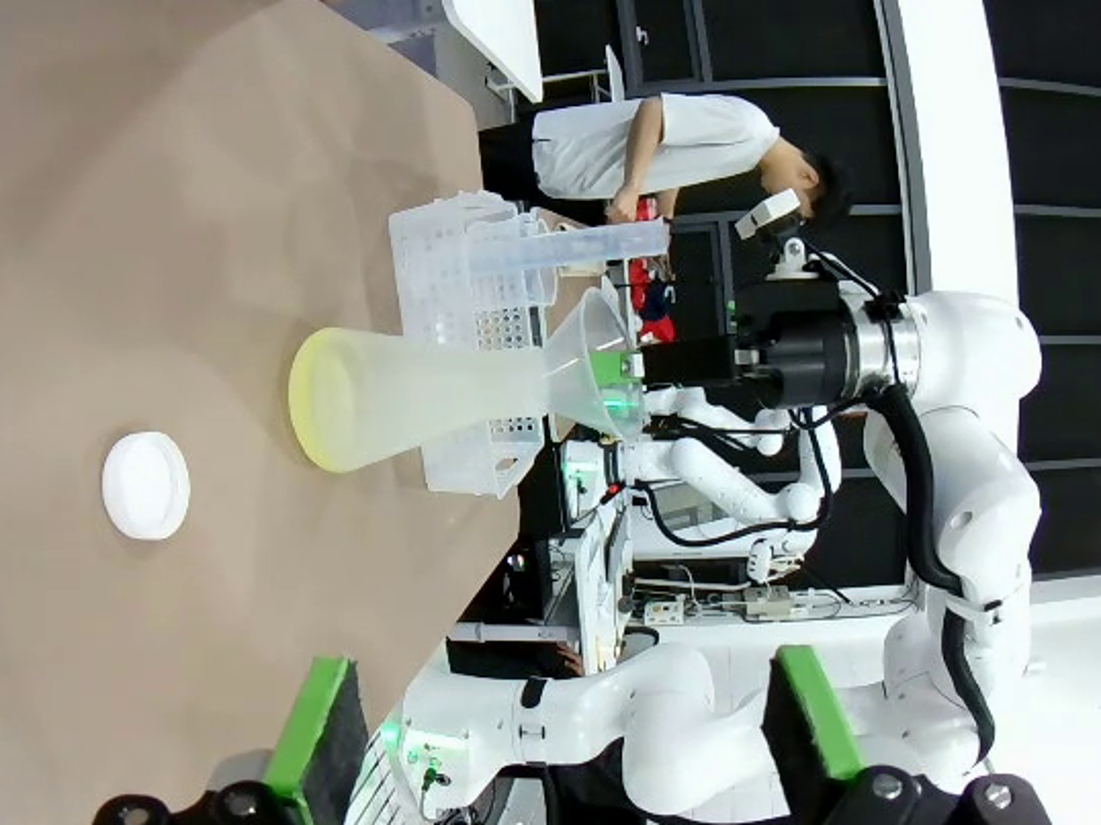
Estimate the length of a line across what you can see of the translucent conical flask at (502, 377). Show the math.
Physical span ≈ 22.4 cm
Endpoints: (289, 404), (622, 362)
Span in the image = √((622 − 289)² + (404 − 362)²) = 336 px
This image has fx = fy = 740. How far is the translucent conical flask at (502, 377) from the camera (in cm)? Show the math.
Distance from the camera = focal length × physical span / span in the image = 740 × 22.4 / 336 = 49.3 cm
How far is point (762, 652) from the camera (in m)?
4.666
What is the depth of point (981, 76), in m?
3.552
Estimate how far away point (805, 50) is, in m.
3.816
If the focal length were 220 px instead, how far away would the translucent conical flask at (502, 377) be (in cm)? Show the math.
Distance from the camera = focal length × physical span / span in the image = 220 × 22.4 / 336 = 14.7 cm
